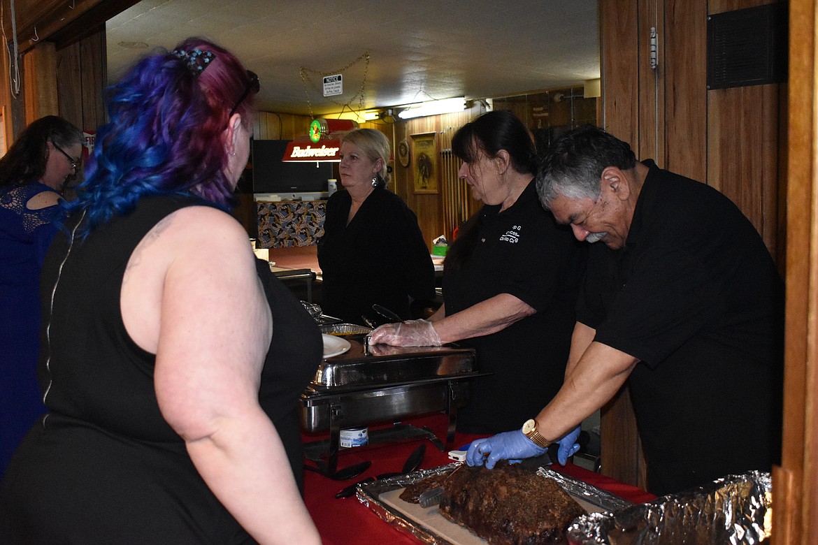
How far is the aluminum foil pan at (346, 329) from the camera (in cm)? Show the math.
Edges: (320, 328), (372, 328)
True span ≈ 16.6 cm
Span in the image = 372 − 320 = 52 px
Focal length ≈ 690 px
Distance from the camera = focal length × true span ÷ span in the image = 690 × 16.6 ÷ 52 = 220.3 cm
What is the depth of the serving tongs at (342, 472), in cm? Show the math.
Edges: (304, 467), (370, 467)
True span ≈ 14.8 cm
Span in the image = 370 − 304 = 66 px
Distance from the camera = focal length × true span ÷ span in the image = 690 × 14.8 ÷ 66 = 154.7 cm
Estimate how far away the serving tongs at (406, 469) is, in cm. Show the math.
Edges: (337, 499), (425, 448)
True span ≈ 22.8 cm
Span in the image = √((425 − 337)² + (499 − 448)²) = 102 px
Distance from the camera = focal length × true span ÷ span in the image = 690 × 22.8 ÷ 102 = 154.2 cm
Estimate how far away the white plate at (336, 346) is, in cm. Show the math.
Edges: (323, 346), (351, 346)
True span ≈ 7.0 cm
Span in the image = 351 − 323 = 28 px
Distance from the camera = focal length × true span ÷ span in the image = 690 × 7.0 ÷ 28 = 172.5 cm
